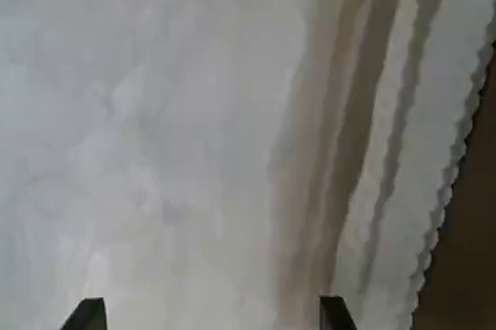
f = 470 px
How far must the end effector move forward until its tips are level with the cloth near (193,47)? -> 2.2 inches
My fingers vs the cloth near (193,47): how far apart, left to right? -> left: 0.5 inches
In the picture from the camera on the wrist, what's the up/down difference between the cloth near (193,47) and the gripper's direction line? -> up: 3.5 inches
